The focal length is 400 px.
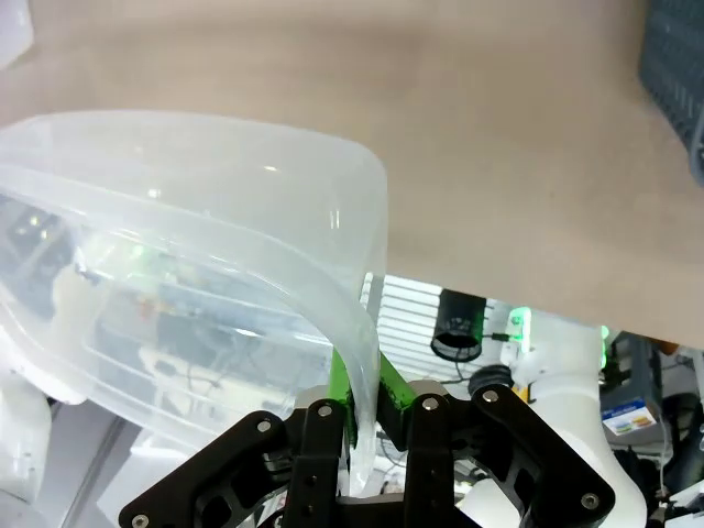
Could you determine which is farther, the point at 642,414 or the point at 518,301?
the point at 642,414

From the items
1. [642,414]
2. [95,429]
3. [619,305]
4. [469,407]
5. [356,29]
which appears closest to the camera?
[469,407]

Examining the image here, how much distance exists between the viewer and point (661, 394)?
4.327 feet

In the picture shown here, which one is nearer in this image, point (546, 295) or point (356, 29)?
point (356, 29)

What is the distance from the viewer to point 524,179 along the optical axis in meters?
0.31

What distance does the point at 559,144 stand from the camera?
10.99 inches

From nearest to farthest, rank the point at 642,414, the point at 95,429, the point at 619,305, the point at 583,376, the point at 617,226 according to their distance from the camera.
1. the point at 617,226
2. the point at 619,305
3. the point at 583,376
4. the point at 642,414
5. the point at 95,429

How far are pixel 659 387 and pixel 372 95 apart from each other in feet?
5.86

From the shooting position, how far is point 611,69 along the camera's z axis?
221mm

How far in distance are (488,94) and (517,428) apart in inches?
10.13

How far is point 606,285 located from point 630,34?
0.26 metres

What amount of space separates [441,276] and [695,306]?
0.31 metres

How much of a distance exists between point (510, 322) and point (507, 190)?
0.34 meters

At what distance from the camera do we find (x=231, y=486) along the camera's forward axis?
88mm

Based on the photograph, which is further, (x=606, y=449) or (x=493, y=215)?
(x=606, y=449)

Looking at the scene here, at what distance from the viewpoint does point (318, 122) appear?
1.088ft

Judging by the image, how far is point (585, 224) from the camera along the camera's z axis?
1.056 feet

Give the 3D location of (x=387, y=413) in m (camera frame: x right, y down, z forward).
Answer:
(0.011, 0.044, 0.119)

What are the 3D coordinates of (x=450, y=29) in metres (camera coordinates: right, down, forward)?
(0.070, -0.174, 0.243)

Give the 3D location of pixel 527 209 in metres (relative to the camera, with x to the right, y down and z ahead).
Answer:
(0.157, -0.057, 0.332)

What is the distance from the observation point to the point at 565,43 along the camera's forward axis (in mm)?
222

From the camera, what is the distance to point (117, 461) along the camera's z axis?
3.01 metres

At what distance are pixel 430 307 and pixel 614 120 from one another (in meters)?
0.47
